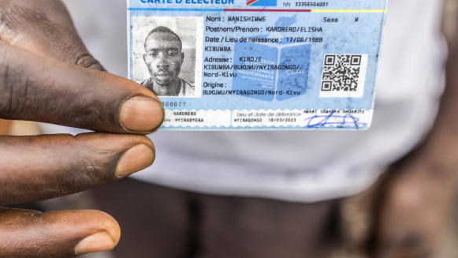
Could you estimate how far the spot at x=354, y=38 is from the camera? Reply in plain English.
Somewhere near 8.1 in.
Could you estimate how far the voter id card is from the camera? Reply in plain English.
Somewhere near 8.1 in.
Could you estimate how far the spot at x=91, y=87 is from the camera? Reply in plain English.
Somewhere near 7.1 in.
Could you estimate how far the spot at x=77, y=4 is from the camera? Reply in plain English.
Somewhere near 10.8 in.
Could you estimate how far the spot at x=339, y=105 is from the camera? Reply in plain English.
Somewhere near 8.4 in.
Using depth, how far is the voter id card seen at x=257, y=46 from the spot at x=354, y=38? Reply in plain English.
About 1.3 in apart.
